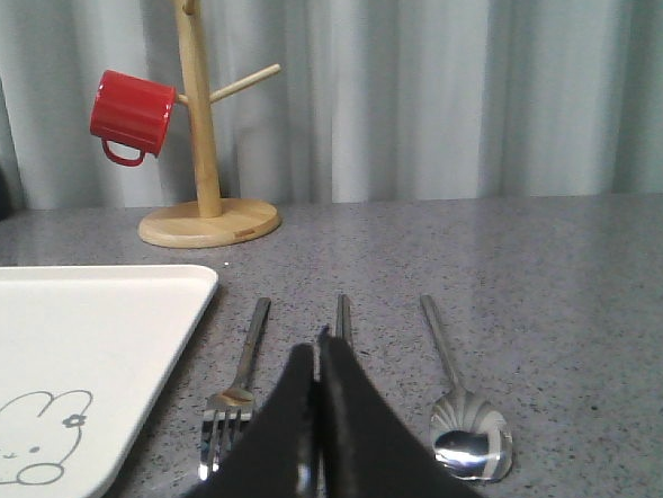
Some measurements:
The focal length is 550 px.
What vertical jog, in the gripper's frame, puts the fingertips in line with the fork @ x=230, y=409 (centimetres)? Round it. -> Shift 10 centimetres down.
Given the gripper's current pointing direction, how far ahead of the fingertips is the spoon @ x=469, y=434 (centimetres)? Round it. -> About 11 centimetres, forward only.
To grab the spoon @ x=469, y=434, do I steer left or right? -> Right!
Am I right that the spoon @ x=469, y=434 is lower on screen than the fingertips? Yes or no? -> Yes.
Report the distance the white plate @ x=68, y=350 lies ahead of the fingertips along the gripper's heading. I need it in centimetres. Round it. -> Looks like 21 centimetres.
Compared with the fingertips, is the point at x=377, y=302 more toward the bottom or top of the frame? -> The point at x=377, y=302 is nearer the top of the frame than the fingertips.
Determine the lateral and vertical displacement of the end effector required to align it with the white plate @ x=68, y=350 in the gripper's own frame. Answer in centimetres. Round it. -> It's 16 centimetres left and 13 centimetres down.
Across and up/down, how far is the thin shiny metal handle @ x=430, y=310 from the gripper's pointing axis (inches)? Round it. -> Go 3 inches right and 5 inches down.
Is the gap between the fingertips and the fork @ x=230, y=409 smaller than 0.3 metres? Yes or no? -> yes
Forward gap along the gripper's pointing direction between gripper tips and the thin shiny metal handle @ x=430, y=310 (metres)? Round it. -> Roughly 0.25 metres.
